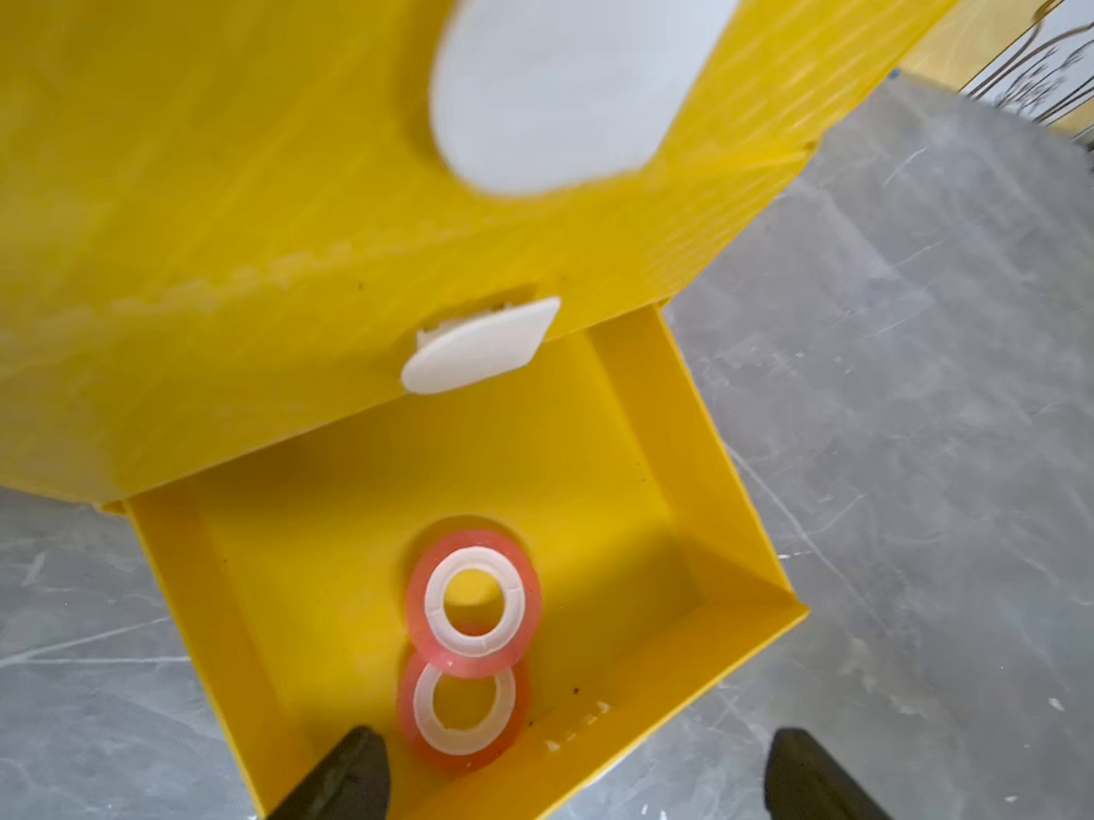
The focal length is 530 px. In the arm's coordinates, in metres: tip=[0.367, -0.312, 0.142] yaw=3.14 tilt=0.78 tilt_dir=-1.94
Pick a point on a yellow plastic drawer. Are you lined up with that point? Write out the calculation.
Yellow plastic drawer: at (578, 451)
Spot straight below the gripper: (467, 673)
Offset right in the picture: about 0.052 m
Offset up in the picture: about 0.091 m
Picture right, in the arm's axes = (cos(yaw), sin(yaw)) = (cos(3.14), sin(3.14)) = (-1.000, 0.002)
Picture up, in the arm's axes = (-sin(yaw), cos(yaw)) = (-0.002, -1.000)
Move = offset right * picture right + offset up * picture up = 0.052 * (-1.000, 0.002) + 0.091 * (-0.002, -1.000) = (-0.052, -0.091) m
Target = tip + move = (0.367, -0.312) + (-0.052, -0.091) = (0.315, -0.403) m
Length of the move = sqrt((-0.052)^2 + (-0.091)^2) = 0.105 m
Lined up (within 0.02 m)? 0.105 >= 0.02, so no
